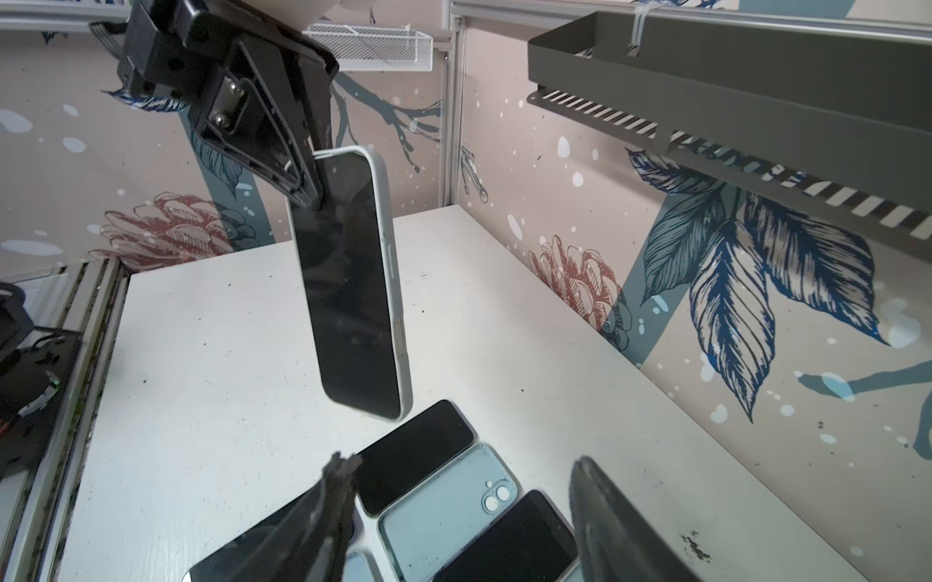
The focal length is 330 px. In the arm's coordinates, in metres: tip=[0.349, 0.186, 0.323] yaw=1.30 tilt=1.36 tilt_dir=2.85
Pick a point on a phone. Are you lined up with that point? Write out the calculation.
Phone: at (345, 282)
Going straight down, the gripper lands: below the image
Offset right in the image ≈ -0.064 m
Offset up in the image ≈ 0.109 m
Image right, in the arm's axes = (cos(yaw), sin(yaw)) = (cos(1.30), sin(1.30)) = (0.267, 0.964)
Image up, in the arm's axes = (-sin(yaw), cos(yaw)) = (-0.964, 0.267)
Move = offset right × image right + offset up × image up = -0.064 × (0.267, 0.964) + 0.109 × (-0.964, 0.267) = (-0.122, -0.033) m
Goal = tip + move = (0.349, 0.186) + (-0.122, -0.033) = (0.227, 0.153) m
Distance to move = √((-0.122)² + (-0.033)²) = 0.126 m
Lined up (within 0.02 m)? 0.126 ≥ 0.02, so no
